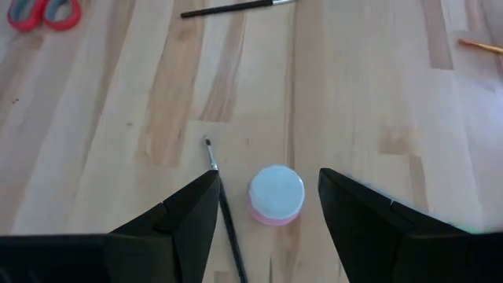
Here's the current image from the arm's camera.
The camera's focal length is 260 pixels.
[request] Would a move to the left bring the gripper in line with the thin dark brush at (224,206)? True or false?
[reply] True.
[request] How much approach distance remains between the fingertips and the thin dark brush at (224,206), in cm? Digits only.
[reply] 9.0
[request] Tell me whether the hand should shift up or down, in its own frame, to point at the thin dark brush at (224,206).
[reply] down
